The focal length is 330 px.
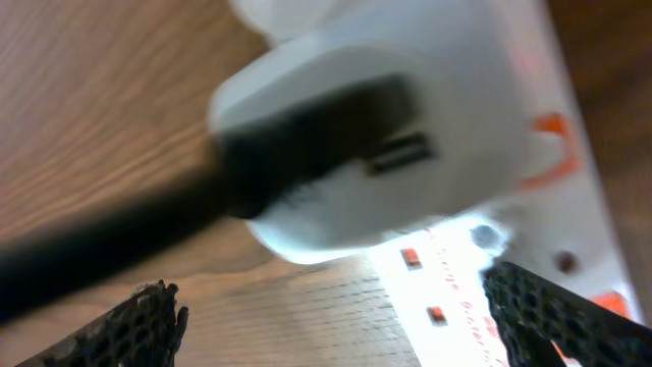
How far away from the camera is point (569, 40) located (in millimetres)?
94

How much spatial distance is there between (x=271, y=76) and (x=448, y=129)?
3.6 centimetres

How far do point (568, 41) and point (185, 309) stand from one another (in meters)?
0.225

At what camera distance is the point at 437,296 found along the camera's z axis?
10.7cm

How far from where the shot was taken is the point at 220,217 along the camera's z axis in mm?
167

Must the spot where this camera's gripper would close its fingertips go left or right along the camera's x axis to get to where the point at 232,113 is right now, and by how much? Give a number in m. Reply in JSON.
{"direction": "left", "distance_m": 0.020}

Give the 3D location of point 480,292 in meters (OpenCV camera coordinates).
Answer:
(0.048, 0.034, 0.100)

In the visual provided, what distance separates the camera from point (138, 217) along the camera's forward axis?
0.625ft

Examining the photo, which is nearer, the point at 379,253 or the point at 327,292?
the point at 379,253

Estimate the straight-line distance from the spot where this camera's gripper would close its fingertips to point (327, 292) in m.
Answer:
0.065

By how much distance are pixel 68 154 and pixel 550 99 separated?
237 millimetres

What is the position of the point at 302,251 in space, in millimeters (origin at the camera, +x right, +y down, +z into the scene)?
(-5, 17, 82)

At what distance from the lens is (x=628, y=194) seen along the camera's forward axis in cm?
10.3

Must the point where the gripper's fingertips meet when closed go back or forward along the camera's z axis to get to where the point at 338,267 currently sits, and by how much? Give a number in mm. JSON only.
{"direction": "forward", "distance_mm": 55}

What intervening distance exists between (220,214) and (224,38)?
0.082 meters

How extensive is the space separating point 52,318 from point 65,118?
191 millimetres

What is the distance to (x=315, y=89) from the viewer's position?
64 millimetres

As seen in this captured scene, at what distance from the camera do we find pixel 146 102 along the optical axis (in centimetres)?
16.0

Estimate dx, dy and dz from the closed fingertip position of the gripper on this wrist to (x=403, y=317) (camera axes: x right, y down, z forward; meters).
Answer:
(0.029, 0.013, 0.021)

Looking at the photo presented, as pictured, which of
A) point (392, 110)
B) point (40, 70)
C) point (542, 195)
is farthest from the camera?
point (40, 70)

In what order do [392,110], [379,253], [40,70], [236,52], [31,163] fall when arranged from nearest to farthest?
[392,110] → [379,253] → [236,52] → [40,70] → [31,163]

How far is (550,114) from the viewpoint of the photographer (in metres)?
0.085

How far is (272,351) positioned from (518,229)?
0.151m

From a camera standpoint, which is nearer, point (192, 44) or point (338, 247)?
point (338, 247)

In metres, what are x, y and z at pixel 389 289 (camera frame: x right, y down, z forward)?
(0.023, 0.037, 0.115)

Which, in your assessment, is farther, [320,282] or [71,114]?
[71,114]

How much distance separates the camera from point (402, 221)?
6.9cm
